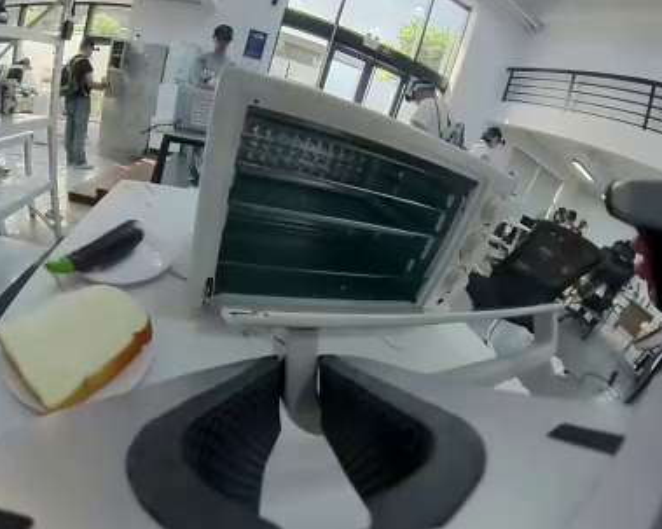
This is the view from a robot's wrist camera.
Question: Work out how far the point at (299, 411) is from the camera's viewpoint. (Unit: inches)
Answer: Maybe 4.1 inches.

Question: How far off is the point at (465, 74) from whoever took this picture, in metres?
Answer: The point at (465, 74) sits about 4.170 metres away.

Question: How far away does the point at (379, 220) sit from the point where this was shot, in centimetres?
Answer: Around 34.6 centimetres.

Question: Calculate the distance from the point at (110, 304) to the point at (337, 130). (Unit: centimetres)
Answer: The distance is about 29.2 centimetres.

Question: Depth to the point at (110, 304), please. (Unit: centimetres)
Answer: 21.9 centimetres or so.

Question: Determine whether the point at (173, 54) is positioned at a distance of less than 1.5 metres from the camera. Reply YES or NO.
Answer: NO

